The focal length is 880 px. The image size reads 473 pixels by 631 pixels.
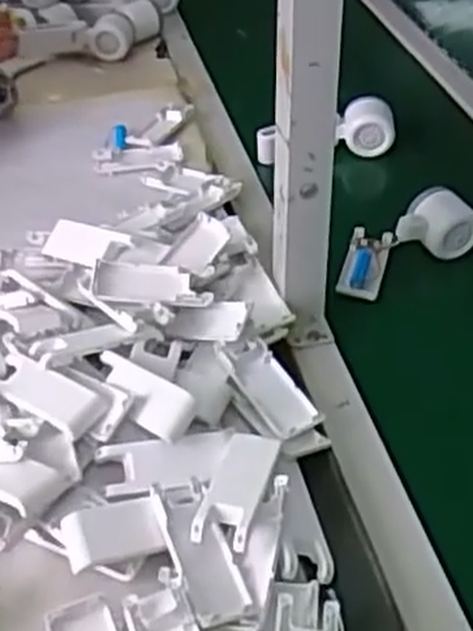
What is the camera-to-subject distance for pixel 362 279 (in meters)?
0.836

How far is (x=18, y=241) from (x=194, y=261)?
0.187 metres

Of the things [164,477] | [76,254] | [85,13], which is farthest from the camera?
[85,13]

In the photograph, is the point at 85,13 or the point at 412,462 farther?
the point at 85,13

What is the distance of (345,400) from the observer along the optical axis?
2.434 feet

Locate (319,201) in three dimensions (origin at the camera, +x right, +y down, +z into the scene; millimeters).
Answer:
(69, -95, 728)

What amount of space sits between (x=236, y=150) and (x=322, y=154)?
345 millimetres

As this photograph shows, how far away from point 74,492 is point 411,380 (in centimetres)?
37.5

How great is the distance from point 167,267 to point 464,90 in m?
0.568

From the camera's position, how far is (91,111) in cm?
110.1

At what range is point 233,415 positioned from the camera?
0.716m

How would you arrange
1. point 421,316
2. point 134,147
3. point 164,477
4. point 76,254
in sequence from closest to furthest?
point 164,477 < point 76,254 < point 421,316 < point 134,147

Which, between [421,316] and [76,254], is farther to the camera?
[421,316]

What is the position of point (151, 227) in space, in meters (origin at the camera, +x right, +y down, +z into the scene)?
(-0.082, -0.086, 0.853)

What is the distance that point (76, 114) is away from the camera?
109.9cm

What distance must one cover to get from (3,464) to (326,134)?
34.0 cm

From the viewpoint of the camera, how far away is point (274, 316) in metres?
0.768

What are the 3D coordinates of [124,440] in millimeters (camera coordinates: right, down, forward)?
(-82, 88, 661)

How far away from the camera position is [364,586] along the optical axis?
0.607 metres

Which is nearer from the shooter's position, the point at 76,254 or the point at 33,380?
the point at 33,380

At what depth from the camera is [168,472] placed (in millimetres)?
647

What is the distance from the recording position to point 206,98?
111.4 cm

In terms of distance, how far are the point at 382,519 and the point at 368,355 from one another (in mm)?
243
